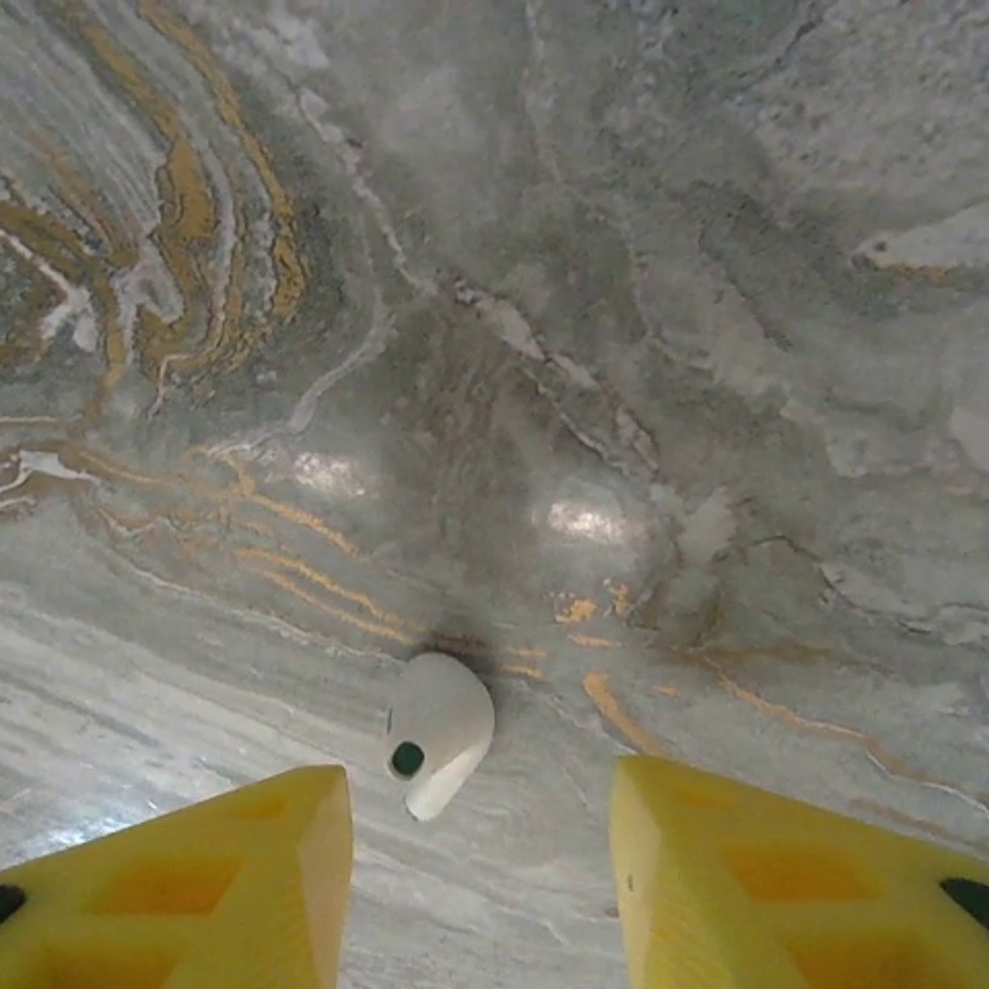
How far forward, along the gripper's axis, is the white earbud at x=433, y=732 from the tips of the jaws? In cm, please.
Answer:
~1.2 centimeters
